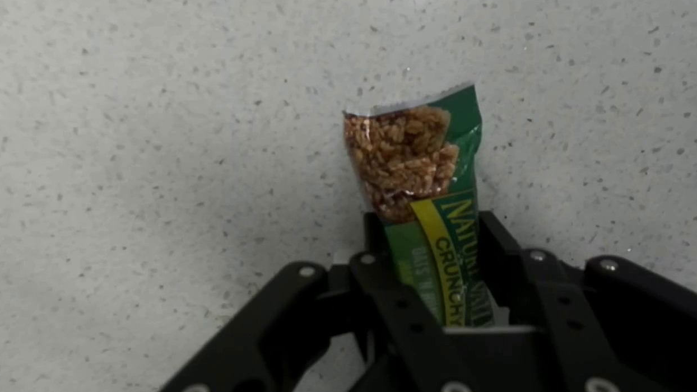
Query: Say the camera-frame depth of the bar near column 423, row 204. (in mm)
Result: 146 millimeters
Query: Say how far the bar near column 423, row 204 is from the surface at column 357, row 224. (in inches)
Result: 1.5 inches
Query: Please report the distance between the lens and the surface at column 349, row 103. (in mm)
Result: 161 millimeters
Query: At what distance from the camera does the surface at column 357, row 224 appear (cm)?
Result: 17.4 centimeters
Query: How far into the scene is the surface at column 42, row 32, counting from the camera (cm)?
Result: 15.8 centimeters
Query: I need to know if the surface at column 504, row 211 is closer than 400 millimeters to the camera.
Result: yes
